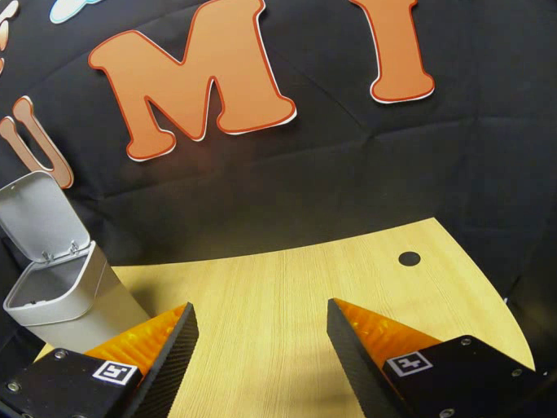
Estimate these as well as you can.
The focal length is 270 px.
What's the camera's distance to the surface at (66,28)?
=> 0.350 metres.
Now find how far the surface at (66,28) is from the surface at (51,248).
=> 0.664 metres.
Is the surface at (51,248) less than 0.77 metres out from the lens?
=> Yes.
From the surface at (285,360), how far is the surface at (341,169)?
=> 0.550 metres.
